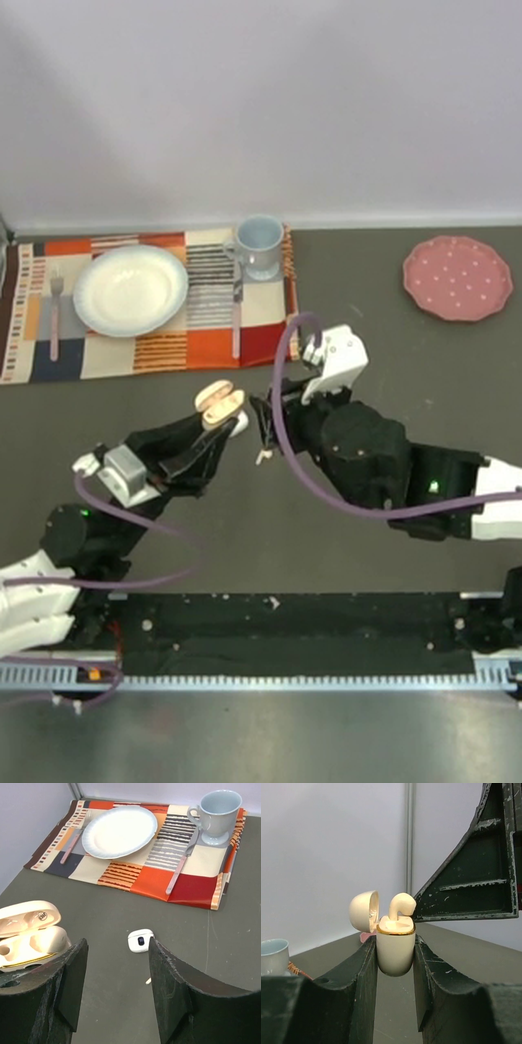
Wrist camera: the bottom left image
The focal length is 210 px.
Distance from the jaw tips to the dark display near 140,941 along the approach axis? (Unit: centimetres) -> Looks like 15.0 centimetres.
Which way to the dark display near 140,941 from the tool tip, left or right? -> Pretty sure it's right.
